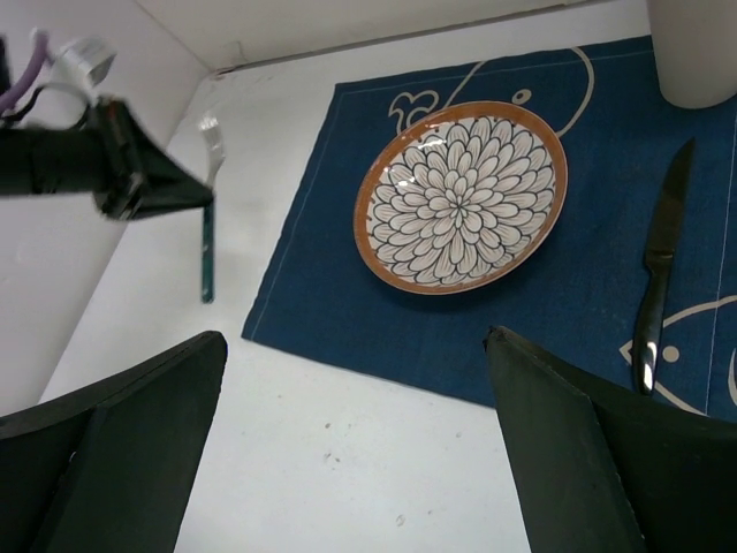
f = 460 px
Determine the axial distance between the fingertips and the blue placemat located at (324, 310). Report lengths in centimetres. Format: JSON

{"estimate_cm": 20.6}

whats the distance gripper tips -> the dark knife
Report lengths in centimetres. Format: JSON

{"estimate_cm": 30.8}

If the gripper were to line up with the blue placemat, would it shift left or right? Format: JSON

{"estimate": "left"}

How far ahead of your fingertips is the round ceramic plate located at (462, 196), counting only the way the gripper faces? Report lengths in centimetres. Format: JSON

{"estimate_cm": 26.8}

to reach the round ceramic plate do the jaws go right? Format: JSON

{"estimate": true}

